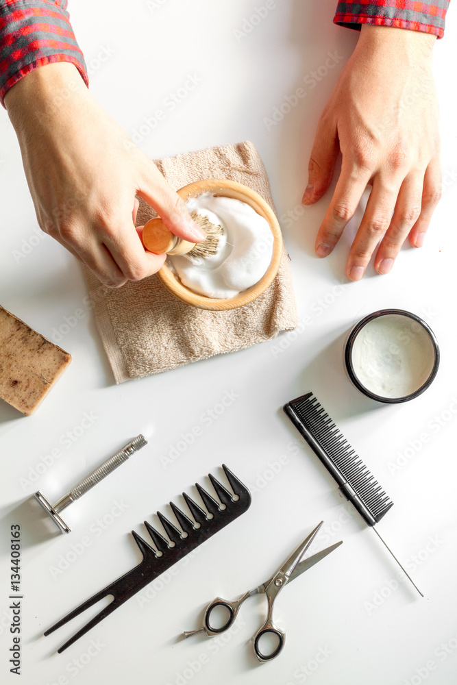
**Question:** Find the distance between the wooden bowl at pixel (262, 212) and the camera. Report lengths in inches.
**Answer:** 18.3

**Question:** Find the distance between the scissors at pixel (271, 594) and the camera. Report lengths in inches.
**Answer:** 20.3

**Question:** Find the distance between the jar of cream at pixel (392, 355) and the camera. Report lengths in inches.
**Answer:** 20.1

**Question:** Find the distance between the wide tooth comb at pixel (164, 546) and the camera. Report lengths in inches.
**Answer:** 20.5

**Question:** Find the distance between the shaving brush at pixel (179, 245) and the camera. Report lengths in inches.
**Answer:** 16.7

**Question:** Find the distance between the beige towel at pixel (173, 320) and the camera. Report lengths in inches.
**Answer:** 20.1

